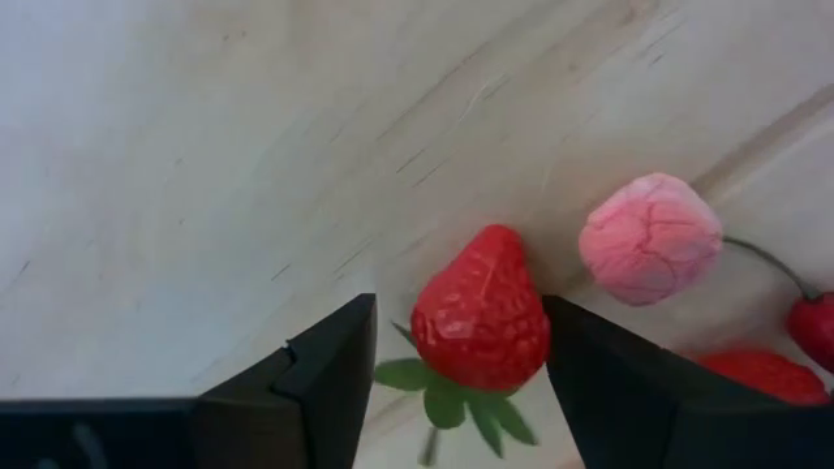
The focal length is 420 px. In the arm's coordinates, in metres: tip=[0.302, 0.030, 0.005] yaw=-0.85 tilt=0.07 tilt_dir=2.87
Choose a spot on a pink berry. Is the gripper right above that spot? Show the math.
Pink berry: at (649, 240)
Going straight down, the gripper lands at: (459, 312)
Error right in the picture ≈ 0.039 m
Error up in the picture ≈ 0.026 m
Picture right, in the arm's axes = (cos(yaw), sin(yaw)) = (cos(-0.85), sin(-0.85)) = (0.660, -0.751)
Picture up, in the arm's axes = (-sin(yaw), cos(yaw)) = (0.751, 0.660)
Move = error right × picture right + error up × picture up = 0.039 × (0.660, -0.751) + 0.026 × (0.751, 0.660) = (0.045, -0.012) m
Goal = tip + move = (0.302, 0.030) + (0.045, -0.012) = (0.347, 0.018) m
Length of the move = √(0.045² + (-0.012)²) = 0.047 m
Lined up (within 0.02 m)? 0.047 ≥ 0.02, so no
